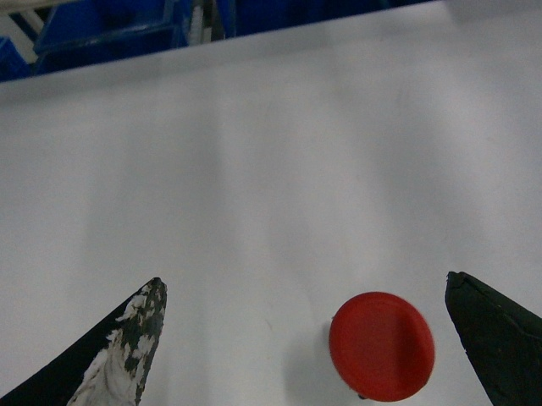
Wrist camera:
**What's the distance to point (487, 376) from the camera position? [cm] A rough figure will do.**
About 8 centimetres

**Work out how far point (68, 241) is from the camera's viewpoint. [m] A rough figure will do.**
About 0.23 metres

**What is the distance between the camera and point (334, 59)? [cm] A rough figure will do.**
About 28 centimetres

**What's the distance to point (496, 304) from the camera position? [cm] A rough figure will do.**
About 8 centimetres

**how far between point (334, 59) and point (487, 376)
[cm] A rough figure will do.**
About 26 centimetres

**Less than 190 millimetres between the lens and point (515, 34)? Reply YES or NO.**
NO

